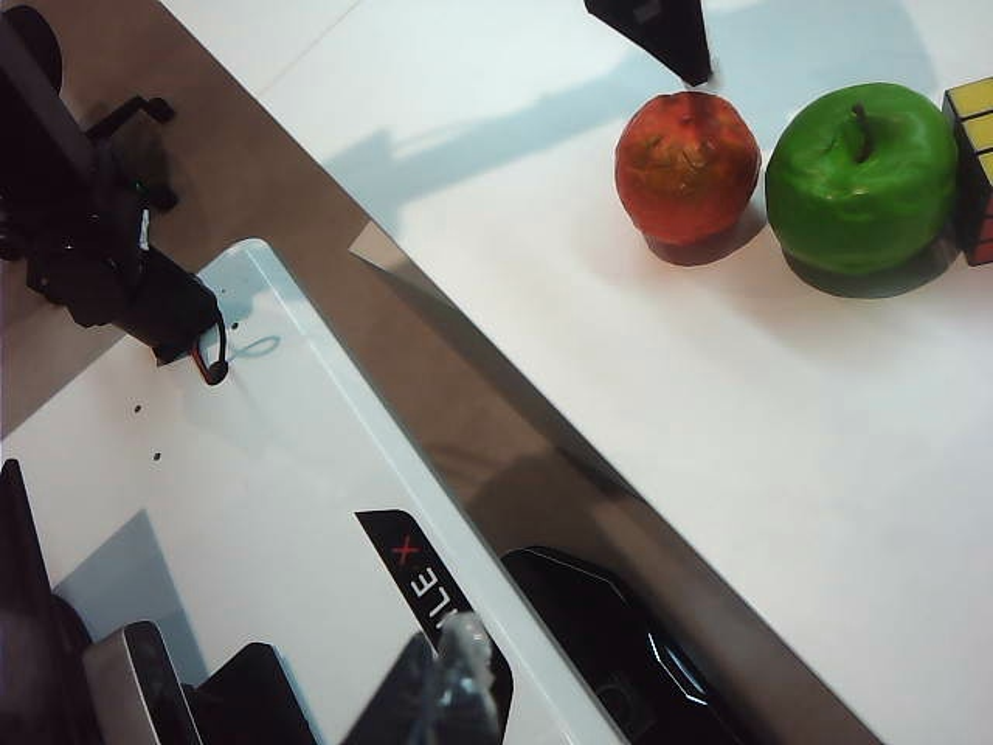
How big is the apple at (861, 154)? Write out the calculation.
Actual size ≈ 8.1 cm
Endpoints: (861, 86), (861, 273)
Size in the image = 273 - 86 = 187 px
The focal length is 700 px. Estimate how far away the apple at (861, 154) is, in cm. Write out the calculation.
Distance = focal length * actual size / size in the image = 700 * 8.1 / 187 = 30.3 cm
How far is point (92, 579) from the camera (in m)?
0.460
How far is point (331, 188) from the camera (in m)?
1.686
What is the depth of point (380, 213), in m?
0.496
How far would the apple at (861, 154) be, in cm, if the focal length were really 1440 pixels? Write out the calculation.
Distance = focal length * actual size / size in the image = 1440 * 8.1 / 187 = 62.4 cm
